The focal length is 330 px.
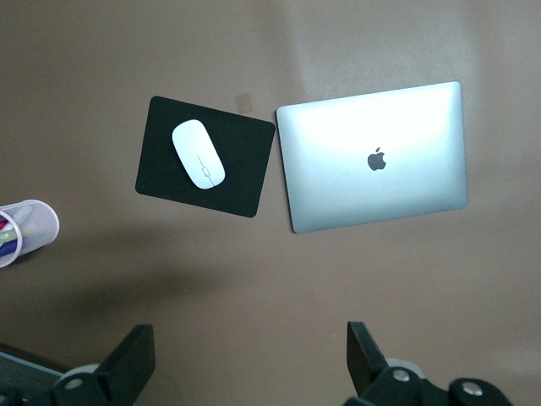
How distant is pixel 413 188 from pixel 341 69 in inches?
9.04

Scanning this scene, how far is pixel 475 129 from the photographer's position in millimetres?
545

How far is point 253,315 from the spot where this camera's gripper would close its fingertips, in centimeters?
44.6

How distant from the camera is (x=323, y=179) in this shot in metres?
0.547

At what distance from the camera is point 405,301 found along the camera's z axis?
591 mm

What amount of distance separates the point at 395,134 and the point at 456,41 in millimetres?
176

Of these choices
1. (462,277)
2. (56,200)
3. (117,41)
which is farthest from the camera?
(462,277)

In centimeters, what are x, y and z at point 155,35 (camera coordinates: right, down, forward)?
(-18.6, -27.0, 51.2)

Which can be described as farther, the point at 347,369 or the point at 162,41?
the point at 347,369

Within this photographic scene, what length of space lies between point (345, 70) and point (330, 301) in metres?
0.395

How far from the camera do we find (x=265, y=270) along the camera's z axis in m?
0.576

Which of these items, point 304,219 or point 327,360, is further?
point 327,360

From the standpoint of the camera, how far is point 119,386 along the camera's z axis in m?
0.117

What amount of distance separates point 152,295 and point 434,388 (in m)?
0.551

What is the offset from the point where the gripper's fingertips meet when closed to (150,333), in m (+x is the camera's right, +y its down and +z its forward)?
(-0.045, -0.005, -0.018)

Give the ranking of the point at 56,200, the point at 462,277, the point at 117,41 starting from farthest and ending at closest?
the point at 462,277 → the point at 56,200 → the point at 117,41

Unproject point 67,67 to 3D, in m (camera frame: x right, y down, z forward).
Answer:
(-0.328, -0.222, 0.516)

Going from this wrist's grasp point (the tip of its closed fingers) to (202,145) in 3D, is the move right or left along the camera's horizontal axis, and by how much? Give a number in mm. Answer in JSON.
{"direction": "left", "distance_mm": 102}

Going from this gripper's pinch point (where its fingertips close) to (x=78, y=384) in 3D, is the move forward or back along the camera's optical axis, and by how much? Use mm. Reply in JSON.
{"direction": "back", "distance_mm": 62}

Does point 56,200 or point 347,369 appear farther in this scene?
point 347,369

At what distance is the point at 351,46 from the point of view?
0.521 metres

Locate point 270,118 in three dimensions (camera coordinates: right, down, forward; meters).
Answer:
(-0.005, -0.144, 0.536)

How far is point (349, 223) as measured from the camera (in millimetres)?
560

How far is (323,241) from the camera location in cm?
57.0

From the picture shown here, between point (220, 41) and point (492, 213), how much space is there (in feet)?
1.787

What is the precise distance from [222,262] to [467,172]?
0.448 metres

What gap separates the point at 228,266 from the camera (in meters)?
0.574
